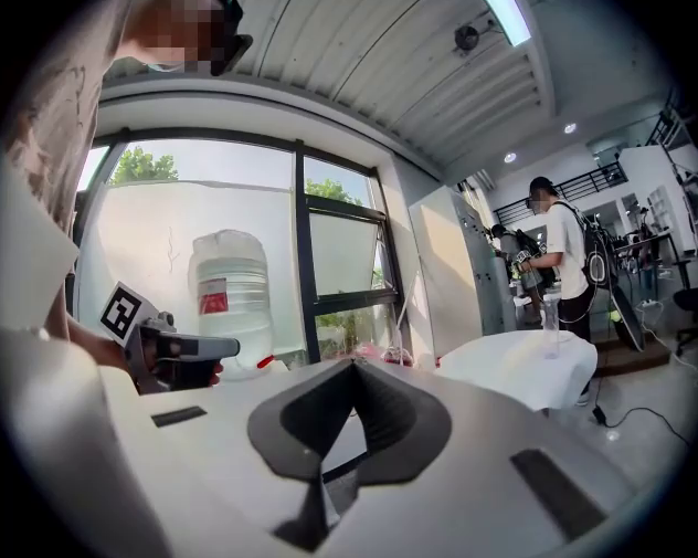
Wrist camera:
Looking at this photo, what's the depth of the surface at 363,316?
159.2 cm
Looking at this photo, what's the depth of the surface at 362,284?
154.2 cm
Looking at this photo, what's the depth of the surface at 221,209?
94.3 cm
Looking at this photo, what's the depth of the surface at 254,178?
110.5 cm
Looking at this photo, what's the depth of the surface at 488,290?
113.6 cm
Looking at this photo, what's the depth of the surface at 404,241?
151.8 cm
